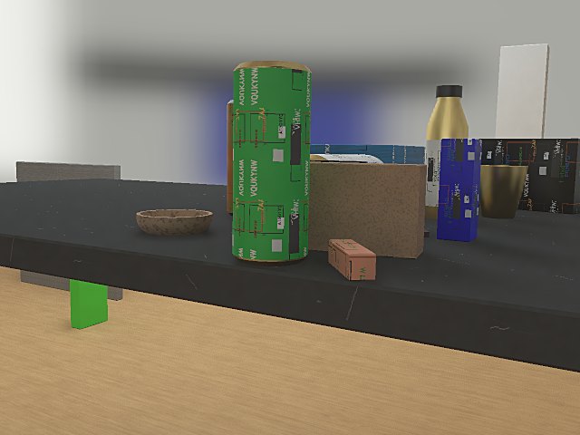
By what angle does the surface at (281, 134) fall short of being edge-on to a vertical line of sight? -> About 0°.
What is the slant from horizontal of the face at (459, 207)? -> About 90°.
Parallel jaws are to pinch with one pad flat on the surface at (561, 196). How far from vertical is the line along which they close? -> About 90°.
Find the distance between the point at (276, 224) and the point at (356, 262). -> About 6.3 centimetres.
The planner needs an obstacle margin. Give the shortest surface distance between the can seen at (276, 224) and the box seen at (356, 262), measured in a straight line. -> About 1.5 centimetres.
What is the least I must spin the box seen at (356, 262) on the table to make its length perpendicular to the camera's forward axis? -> About 81°.
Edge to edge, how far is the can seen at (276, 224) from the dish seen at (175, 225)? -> About 10.2 centimetres.
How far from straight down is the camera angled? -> About 83°.
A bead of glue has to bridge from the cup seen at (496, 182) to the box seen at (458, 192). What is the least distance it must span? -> About 16.5 centimetres.
